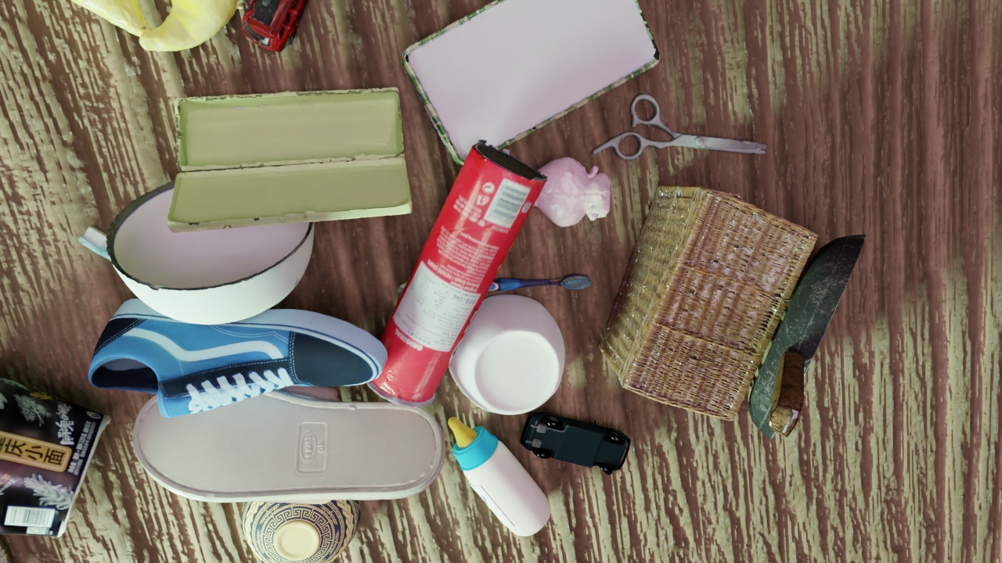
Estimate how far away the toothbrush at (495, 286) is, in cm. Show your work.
Edge pixels: (400, 285), (592, 282)
Real size across the line of sight ≈ 18.3 cm
Apparent size = √((592 − 400)² + (285 − 282)²) = 192 px
Focal length ≈ 720 px
Distance = focal length × real size ÷ apparent size = 720 × 18.3 ÷ 192 = 68.6 cm
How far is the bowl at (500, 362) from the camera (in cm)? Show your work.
Edge pixels: (507, 294), (507, 415)
Real size across the line of sight ≈ 11.4 cm
Apparent size = 415 − 294 = 121 px
Distance = focal length × real size ÷ apparent size = 720 × 11.4 ÷ 121 = 67.8 cm
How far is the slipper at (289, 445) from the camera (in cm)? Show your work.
Edge pixels: (133, 445), (445, 445)
Real size across the line of sight ≈ 28.0 cm
Apparent size = 445 − 133 = 312 px
Distance = focal length × real size ÷ apparent size = 720 × 28.0 ÷ 312 = 64.6 cm
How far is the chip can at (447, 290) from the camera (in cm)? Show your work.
Edge pixels: (511, 155), (384, 398)
Real size across the line of sight ≈ 23.8 cm
Apparent size = √((511 − 384)² + (398 − 155)²) = 274 px
Distance = focal length × real size ÷ apparent size = 720 × 23.8 ÷ 274 = 62.5 cm
